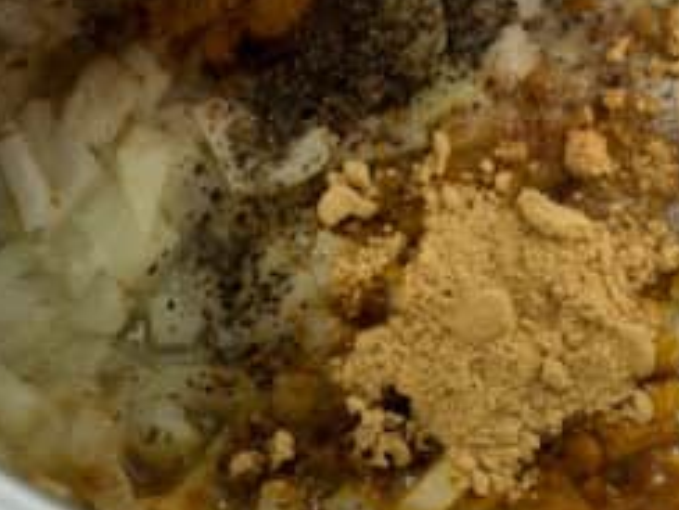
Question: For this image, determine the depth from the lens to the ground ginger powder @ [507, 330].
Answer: About 58.7 cm.

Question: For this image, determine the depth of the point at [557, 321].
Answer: About 58.7 cm.

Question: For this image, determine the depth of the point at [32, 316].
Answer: About 60.0 cm.

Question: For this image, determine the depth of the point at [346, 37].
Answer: About 62.3 cm.

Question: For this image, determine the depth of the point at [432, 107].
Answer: About 61.7 cm.

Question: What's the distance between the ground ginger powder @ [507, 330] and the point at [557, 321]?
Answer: ~0.7 cm

